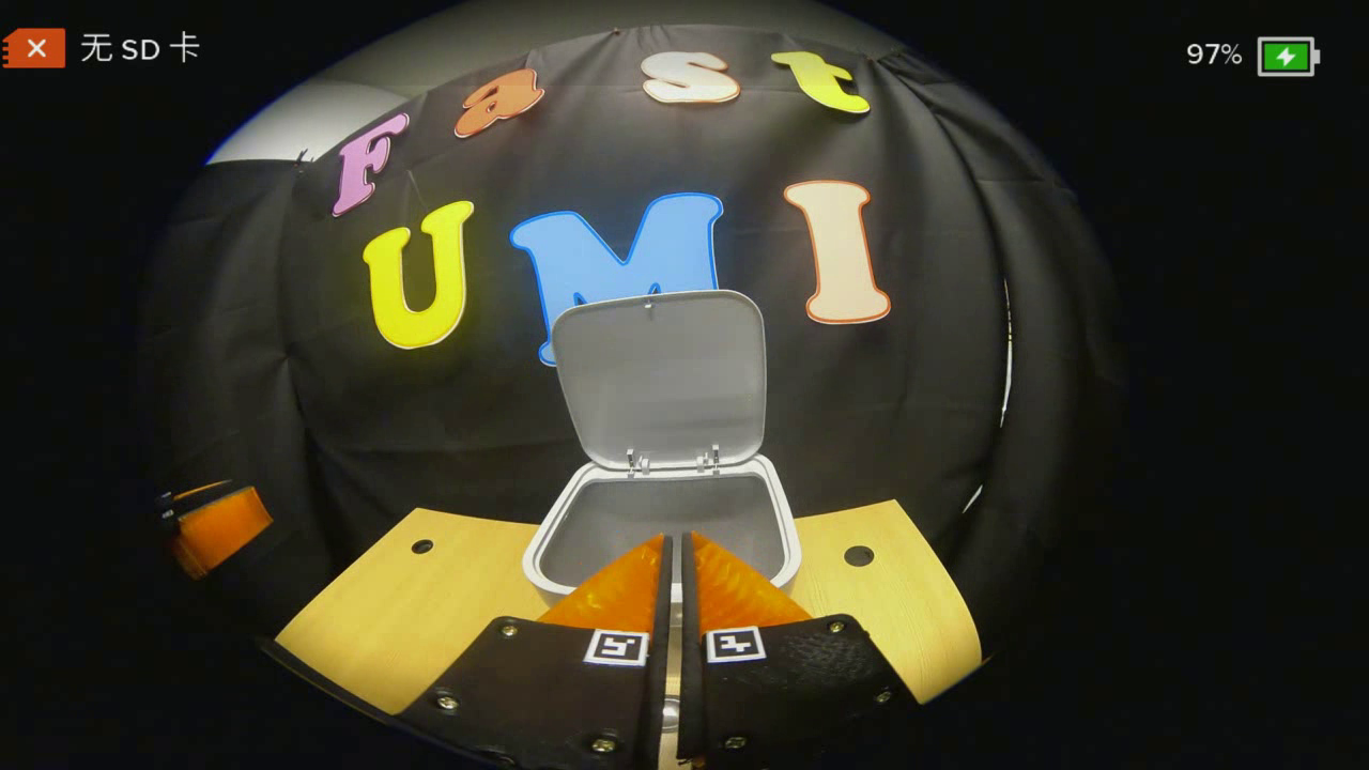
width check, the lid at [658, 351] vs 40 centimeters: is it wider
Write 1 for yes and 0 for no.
0
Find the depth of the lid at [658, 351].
about 30.0 centimeters
